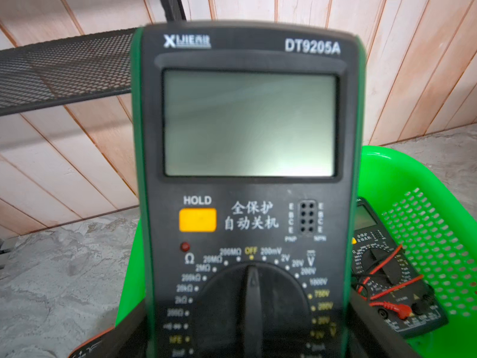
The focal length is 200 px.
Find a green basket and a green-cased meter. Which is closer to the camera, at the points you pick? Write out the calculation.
Green basket: at (466, 290), depth ~ 20.7 cm
Green-cased meter: at (249, 93), depth ~ 7.1 cm
Comparison: 7.1 < 20.7
Answer: green-cased meter
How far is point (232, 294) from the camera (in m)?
0.073
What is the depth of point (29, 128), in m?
0.259
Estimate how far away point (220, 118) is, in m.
0.070
